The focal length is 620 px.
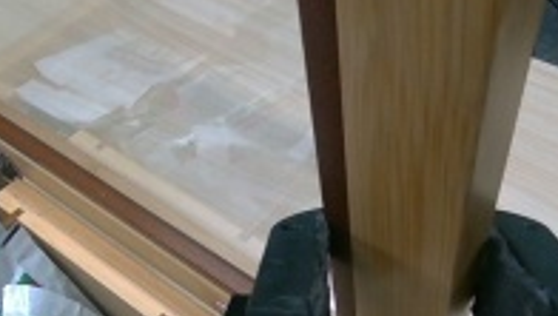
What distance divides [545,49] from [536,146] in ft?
3.77

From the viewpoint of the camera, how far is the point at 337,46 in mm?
73

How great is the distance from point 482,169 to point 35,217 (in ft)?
0.57

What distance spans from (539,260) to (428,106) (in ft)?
0.09

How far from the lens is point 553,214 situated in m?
0.28

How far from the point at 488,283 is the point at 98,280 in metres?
0.14

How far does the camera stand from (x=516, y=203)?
0.938 feet

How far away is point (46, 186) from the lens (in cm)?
21.6

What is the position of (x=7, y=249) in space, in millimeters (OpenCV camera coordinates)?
(-81, 28, 195)

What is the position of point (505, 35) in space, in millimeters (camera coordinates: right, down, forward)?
(23, -12, 62)

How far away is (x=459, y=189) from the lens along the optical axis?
0.242 ft

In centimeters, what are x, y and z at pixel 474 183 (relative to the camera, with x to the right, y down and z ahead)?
(2.4, 0.3, 7.4)

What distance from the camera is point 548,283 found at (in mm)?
74

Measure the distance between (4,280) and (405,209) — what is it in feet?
0.48

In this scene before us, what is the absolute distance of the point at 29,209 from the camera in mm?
214

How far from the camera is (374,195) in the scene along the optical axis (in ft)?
0.28

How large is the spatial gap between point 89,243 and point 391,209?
141mm

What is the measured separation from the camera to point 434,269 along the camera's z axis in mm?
84
